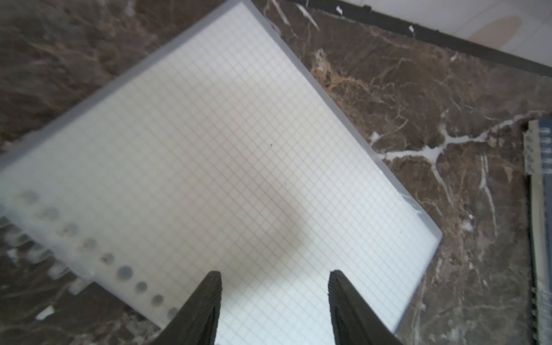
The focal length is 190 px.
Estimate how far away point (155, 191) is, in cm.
10.1
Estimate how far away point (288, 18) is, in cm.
13.3
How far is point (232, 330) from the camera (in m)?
0.10
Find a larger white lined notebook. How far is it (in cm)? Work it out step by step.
Position in the image: (210, 166)
Endpoints: (127, 303), (347, 119)
Size in the image = √((347 - 127)² + (303 - 119)²) = 287 px
Physical size ≈ 16.1 cm
Depth = focal length · physical size / size in the image = 190 · 16.1 / 287 = 10.7 cm
